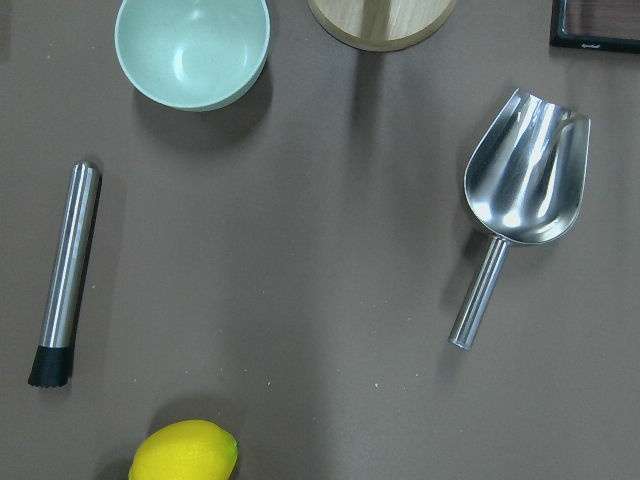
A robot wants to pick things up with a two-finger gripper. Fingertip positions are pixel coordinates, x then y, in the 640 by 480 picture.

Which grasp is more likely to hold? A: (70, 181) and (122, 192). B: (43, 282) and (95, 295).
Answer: B

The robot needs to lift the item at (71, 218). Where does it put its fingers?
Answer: [[49, 268], [95, 274]]

